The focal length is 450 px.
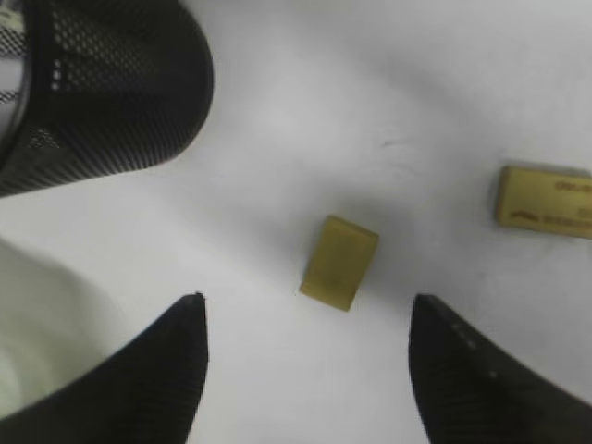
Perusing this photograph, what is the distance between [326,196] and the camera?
185 millimetres

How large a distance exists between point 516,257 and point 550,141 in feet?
0.15

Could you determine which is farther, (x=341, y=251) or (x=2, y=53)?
(x=341, y=251)

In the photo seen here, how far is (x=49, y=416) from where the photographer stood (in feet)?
0.22

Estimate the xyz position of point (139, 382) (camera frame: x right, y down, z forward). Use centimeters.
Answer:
(-2.7, 3.0, 7.8)

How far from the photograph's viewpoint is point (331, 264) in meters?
0.19

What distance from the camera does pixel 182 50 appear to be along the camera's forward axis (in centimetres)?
15.6

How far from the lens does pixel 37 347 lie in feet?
0.72

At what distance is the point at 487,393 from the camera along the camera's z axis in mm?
75

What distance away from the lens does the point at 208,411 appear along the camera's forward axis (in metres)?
0.21

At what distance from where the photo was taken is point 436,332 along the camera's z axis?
0.10 m

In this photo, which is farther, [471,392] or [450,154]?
[450,154]

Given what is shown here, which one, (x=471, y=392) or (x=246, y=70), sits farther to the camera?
(x=246, y=70)

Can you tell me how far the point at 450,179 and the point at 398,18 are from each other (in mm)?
64

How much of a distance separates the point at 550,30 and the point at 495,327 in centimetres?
11.4

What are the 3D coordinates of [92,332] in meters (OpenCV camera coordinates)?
(-0.095, 0.060, 0.214)
